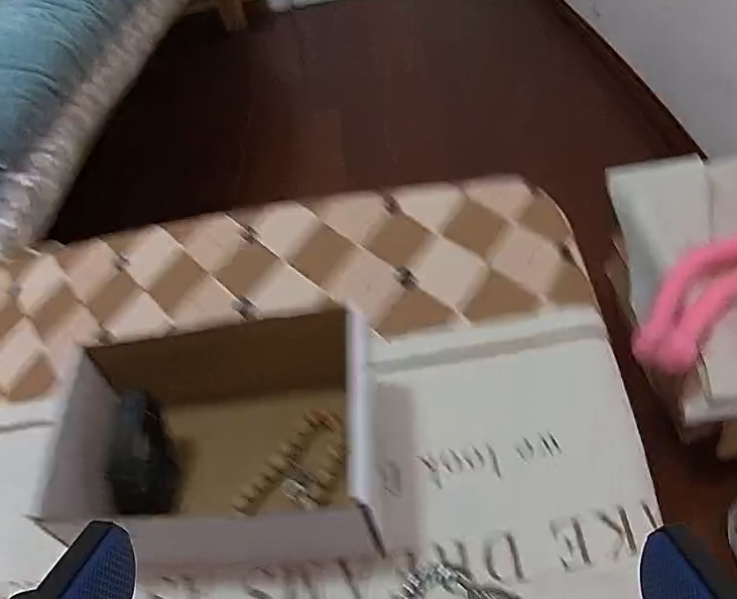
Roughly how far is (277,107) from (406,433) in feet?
4.669

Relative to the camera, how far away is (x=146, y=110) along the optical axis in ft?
5.768

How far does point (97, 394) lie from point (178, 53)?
2.031 m

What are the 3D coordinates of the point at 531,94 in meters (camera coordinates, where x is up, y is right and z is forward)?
(0.538, 0.416, 1.491)

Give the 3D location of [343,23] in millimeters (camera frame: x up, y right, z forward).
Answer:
(971, -91, 1994)

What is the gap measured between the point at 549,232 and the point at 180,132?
1.391 meters

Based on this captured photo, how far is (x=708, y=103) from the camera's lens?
102.6 centimetres

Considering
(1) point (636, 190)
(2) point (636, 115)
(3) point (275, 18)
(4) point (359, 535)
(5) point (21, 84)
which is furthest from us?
(3) point (275, 18)

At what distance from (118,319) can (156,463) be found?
6.65 inches

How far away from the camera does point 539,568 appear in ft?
0.944

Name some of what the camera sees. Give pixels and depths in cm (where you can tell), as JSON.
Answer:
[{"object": "open white cardboard box", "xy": [212, 532], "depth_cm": 27.3}, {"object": "black watch", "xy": [138, 452], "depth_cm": 32.0}, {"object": "beige bead bracelet", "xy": [292, 457]}]

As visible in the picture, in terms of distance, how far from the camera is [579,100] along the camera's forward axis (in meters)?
1.450

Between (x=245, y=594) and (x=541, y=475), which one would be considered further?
(x=541, y=475)

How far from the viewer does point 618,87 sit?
1.473m

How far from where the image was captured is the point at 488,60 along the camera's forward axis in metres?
1.648

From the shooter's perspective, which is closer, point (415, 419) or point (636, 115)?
point (415, 419)

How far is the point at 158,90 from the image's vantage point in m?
1.847

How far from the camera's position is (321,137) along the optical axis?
1.461 meters
